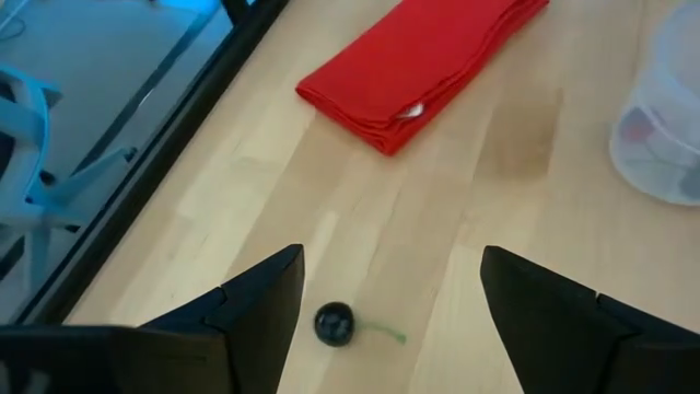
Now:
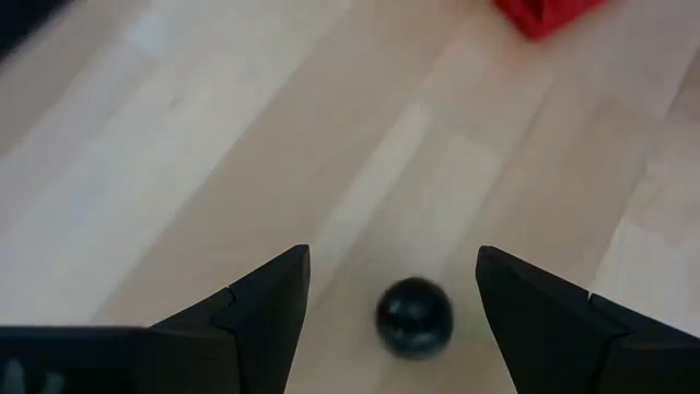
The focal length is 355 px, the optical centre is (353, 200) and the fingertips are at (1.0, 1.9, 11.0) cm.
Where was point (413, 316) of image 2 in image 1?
[332, 321]
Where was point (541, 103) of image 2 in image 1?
[399, 191]
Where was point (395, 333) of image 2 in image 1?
[325, 331]
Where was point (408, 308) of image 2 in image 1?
[329, 317]
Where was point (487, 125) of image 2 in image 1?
[370, 211]
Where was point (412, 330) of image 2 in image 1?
[333, 329]
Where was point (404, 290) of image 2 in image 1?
[327, 308]
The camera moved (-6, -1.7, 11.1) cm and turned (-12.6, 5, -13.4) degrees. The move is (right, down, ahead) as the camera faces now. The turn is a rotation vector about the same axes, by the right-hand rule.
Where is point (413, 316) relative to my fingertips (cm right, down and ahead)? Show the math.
In image 1: (332, 321)
Lens distortion: small
Without the rotation = (332, 321) rotated by (12.6, -5, 13.4) degrees = (285, 229)
Shift in x = 285 − 413 = -128 px
Pixels from centre = 285 − 353 = -68 px
Depth = (focal length × move right − pixels from centre × move ahead) / shift = (355 × (-6) − (-68) × 11.1) / (-128) = (-2130 − (-754.8)) / (-128) = -1375.2 / (-128) = 10.7 cm
Right of the camera = (x − centre x) × depth / focal length = (413 − 353) × 10.7 / 355 = 1.8 cm
Down from the camera = (y − centre y) × depth / focal length = (316 − 200) × 10.7 / 355 = 3.5 cm
From the fingertips = (right, down, depth) − fingertips = (1.8, 3.5, 10.7) − (1.0, 1.9, 11.0) = (0.8, 1.6, -0.3) cm
Would the fingertips close on that exact spot? maybe
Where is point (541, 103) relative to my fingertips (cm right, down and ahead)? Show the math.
In image 1: (399, 191)
Lens distortion: small
Without the rotation = (399, 191) rotated by (12.6, -5, 13.4) degrees = (379, 120)
Shift in x = 379 − 541 = -162 px
Pixels from centre = 379 − 353 = 26 px
Depth = (focal length × move right − pixels from centre × move ahead) / shift = (355 × (-6) − 26 × 11.1) / (-162) = (-2130 − 288.6) / (-162) = -2418.6 / (-162) = 14.9 cm
Right of the camera = (x − centre x) × depth / focal length = (541 − 353) × 14.9 / 355 = 7.9 cm
Down from the camera = (y − centre y) × depth / focal length = (103 − 200) × 14.9 / 355 = -4.1 cm
From the fingertips = (right, down, depth) − fingertips = (7.9, -4.1, 14.9) − (1.0, 1.9, 11.0) = (6.9, -6.0, 3.9) cm
Would the fingertips close on that exact spot? no
